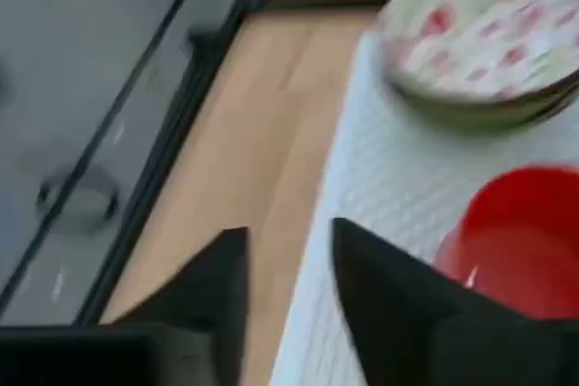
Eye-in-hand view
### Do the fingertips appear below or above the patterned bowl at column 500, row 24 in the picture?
below

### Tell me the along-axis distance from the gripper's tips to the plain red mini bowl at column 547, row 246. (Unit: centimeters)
11.1

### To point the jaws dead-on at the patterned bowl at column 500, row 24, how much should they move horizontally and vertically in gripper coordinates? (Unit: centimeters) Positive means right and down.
15.8, -4.8

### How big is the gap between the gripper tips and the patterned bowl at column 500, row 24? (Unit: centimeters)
25.2

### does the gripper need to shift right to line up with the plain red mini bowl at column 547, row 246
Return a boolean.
true

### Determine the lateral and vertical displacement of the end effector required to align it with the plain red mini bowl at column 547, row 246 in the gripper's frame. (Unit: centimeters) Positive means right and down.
16.5, 7.3

